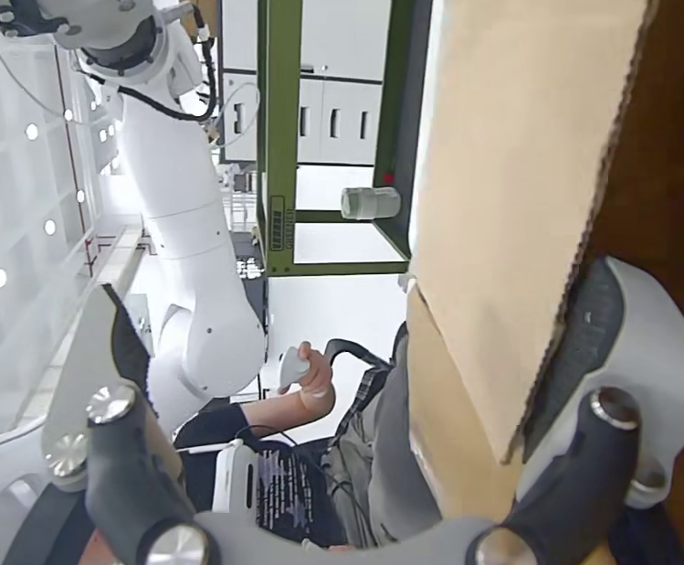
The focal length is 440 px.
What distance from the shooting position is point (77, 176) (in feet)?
21.453

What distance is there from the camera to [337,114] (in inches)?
67.93

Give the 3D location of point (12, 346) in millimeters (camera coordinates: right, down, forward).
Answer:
(-4093, 786, 5391)

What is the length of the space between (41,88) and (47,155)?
955 millimetres

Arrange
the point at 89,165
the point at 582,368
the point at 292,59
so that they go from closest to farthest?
the point at 582,368 < the point at 292,59 < the point at 89,165

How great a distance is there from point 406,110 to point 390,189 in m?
0.189

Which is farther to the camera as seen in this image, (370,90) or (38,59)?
(38,59)

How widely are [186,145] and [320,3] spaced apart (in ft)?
4.687

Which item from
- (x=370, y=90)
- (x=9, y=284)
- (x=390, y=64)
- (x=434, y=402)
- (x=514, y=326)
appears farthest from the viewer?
(x=9, y=284)

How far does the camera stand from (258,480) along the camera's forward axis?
795 millimetres

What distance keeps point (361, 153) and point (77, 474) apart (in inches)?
71.56

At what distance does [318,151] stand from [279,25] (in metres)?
1.180

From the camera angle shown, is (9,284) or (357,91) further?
(9,284)

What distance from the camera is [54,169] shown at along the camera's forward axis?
255.10 inches

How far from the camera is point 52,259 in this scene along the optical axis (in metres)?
6.376

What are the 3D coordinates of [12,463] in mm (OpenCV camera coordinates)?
(-276, 151, 364)

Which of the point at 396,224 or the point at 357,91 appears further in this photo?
the point at 357,91

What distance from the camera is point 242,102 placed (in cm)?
161.8

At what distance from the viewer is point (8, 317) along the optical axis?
5585 millimetres

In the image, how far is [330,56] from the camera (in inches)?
64.03

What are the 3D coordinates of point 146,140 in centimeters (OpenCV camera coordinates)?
(-18.3, -13.1, 39.8)

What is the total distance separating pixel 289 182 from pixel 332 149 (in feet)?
3.613

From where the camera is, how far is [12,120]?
568.4 cm
